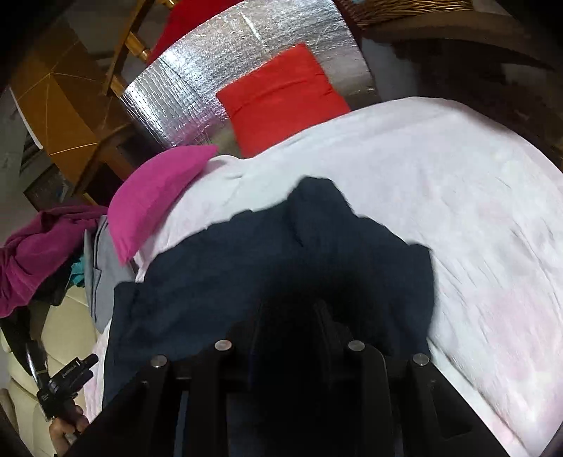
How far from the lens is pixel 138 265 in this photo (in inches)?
23.77

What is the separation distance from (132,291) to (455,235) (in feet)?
1.647

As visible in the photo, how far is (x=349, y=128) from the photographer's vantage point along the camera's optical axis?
429mm

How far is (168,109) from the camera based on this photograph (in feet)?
2.305

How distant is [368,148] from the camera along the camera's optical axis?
13.44 inches

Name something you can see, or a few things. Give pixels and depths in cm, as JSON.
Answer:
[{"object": "silver foil sheet", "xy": [225, 81], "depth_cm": 64.9}]

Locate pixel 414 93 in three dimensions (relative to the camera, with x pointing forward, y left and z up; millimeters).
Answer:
(637, -565, 673)

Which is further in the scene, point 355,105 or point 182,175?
point 355,105

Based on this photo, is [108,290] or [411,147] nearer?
[411,147]

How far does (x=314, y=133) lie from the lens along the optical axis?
19.37 inches

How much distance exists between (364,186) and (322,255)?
0.158 metres

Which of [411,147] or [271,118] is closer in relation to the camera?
[411,147]

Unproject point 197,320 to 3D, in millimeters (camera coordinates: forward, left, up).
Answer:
(200, 91, -76)

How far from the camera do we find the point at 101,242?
574 mm

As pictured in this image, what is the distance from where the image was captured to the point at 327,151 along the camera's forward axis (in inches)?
15.79

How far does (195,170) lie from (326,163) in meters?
0.338

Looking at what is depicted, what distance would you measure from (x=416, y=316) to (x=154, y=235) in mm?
652

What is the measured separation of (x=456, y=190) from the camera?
0.652 feet
